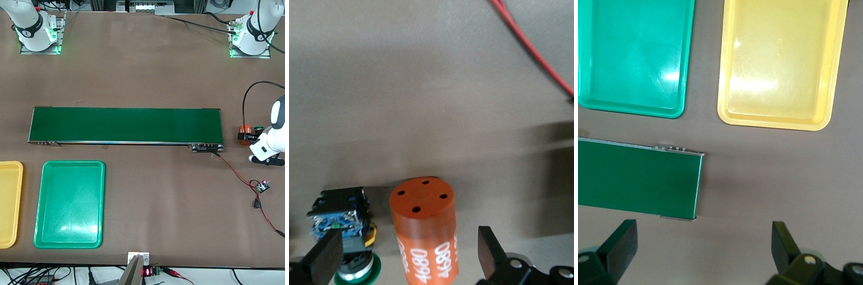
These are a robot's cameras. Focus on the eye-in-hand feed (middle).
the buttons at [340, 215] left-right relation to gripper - left
